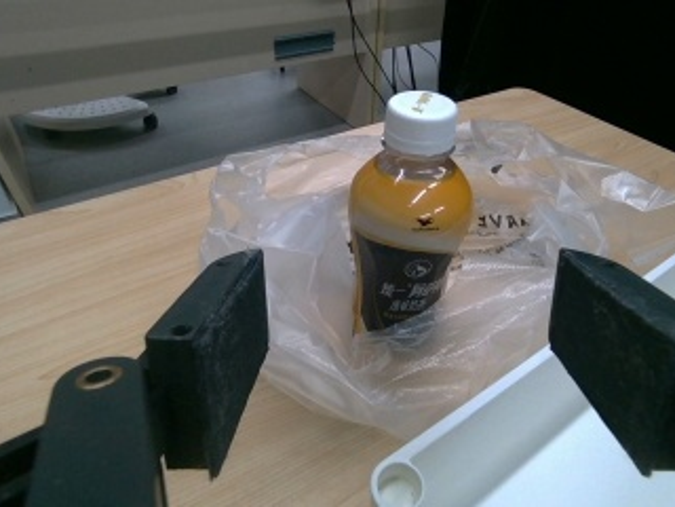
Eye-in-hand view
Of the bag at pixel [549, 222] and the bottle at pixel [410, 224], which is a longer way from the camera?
bag
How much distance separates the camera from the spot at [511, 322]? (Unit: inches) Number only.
7.8
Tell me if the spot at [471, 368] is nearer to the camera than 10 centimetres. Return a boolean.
false
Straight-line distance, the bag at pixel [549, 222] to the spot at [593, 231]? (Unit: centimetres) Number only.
3.3
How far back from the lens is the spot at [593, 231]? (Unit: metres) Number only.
0.311
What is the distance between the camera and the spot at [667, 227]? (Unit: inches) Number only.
11.7
